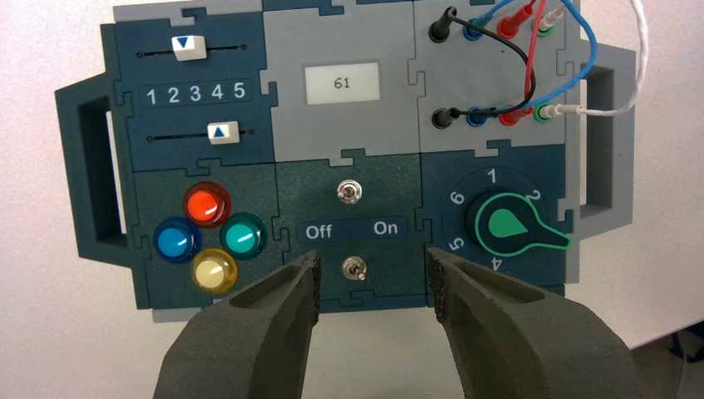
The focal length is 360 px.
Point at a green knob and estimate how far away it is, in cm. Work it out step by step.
Location: (507, 231)
Edges: (518, 194), (518, 255)
Span in the image = 255 - 194 = 61 px
Physical span: about 3.9 cm
Depth = focal length * physical span / span in the image = 360 * 3.9 / 61 = 23.0 cm
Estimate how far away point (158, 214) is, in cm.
25.0
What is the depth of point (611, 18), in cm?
31.6
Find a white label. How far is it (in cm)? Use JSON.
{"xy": [341, 82], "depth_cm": 24.1}
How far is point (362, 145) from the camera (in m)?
0.24
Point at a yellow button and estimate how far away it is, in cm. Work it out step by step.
Location: (213, 272)
Edges: (214, 248), (214, 294)
Span in the image = 294 - 248 = 46 px
Physical span: about 3.2 cm
Depth = focal length * physical span / span in the image = 360 * 3.2 / 46 = 25.0 cm
